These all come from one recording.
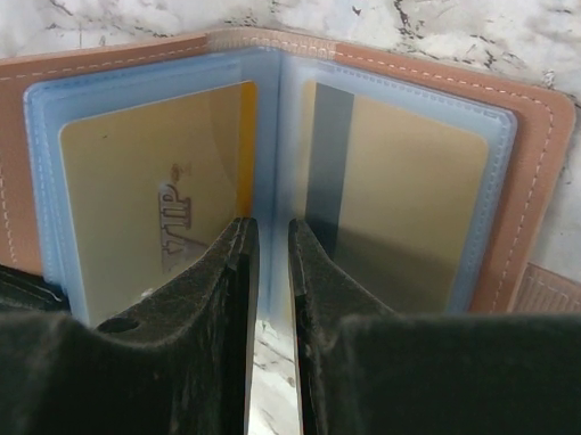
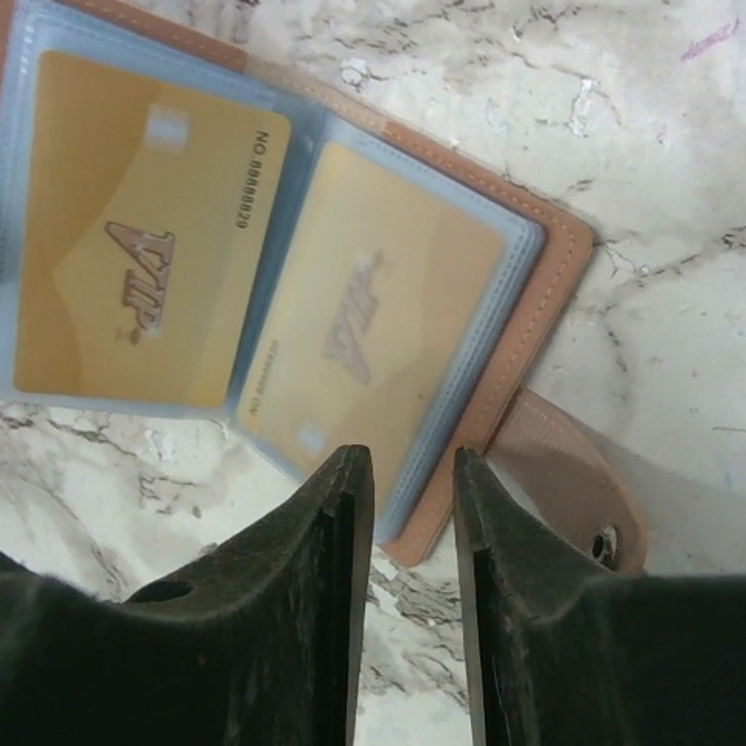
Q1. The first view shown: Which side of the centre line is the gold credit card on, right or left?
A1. Left.

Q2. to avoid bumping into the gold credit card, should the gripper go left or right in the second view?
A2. Right.

